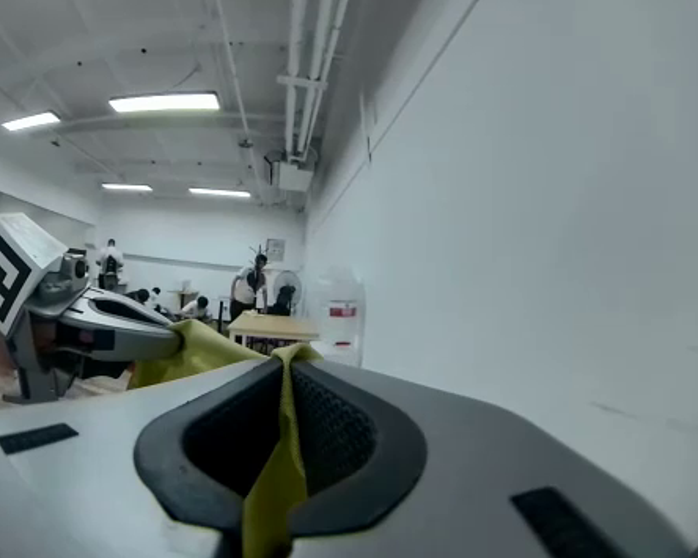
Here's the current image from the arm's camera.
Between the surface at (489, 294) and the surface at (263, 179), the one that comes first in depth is the surface at (489, 294).
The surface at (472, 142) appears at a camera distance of 0.66 metres.
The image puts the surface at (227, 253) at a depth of 4.79 metres.
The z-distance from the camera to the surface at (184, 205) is 4.40 metres.
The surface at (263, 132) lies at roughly 2.77 metres from the camera.
